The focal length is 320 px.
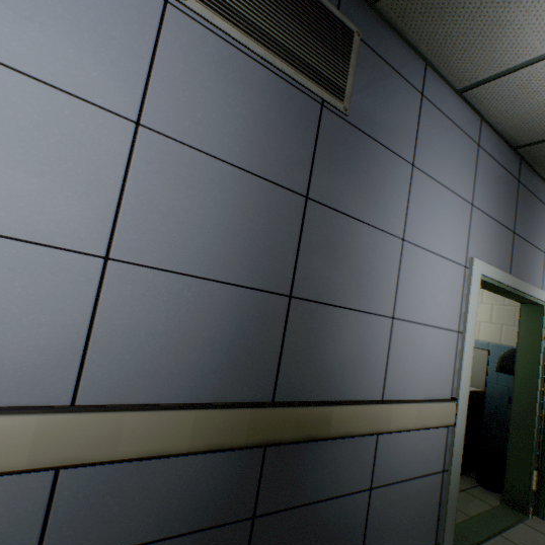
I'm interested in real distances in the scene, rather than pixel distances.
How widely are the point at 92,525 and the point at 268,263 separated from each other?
1123mm

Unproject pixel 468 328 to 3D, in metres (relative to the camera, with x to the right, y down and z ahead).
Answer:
(1.45, 0.41, 2.51)

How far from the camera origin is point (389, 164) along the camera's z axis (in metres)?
1.96

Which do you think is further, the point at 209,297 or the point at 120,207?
the point at 209,297

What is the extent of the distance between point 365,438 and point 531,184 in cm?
302

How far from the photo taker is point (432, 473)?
231 cm

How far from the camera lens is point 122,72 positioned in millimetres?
1070

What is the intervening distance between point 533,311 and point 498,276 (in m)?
1.21

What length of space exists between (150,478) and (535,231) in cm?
393

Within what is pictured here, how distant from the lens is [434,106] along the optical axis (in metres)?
2.24

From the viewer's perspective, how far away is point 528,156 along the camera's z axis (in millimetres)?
3050

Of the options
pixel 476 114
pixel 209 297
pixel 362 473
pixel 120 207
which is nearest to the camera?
pixel 120 207

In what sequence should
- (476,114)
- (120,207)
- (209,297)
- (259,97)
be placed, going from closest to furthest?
1. (120,207)
2. (209,297)
3. (259,97)
4. (476,114)

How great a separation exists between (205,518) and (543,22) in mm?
2911

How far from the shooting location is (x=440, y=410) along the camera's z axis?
225 centimetres

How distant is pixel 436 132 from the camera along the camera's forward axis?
2.26 meters

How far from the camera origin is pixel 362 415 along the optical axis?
70.0 inches

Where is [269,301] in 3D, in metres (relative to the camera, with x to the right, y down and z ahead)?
(-0.02, 0.13, 1.47)

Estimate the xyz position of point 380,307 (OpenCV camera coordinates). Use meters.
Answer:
(0.62, 0.20, 1.94)

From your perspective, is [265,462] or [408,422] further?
[408,422]

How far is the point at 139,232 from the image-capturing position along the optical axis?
3.67ft

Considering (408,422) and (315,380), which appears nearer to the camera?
(315,380)

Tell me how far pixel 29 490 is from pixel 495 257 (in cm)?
332
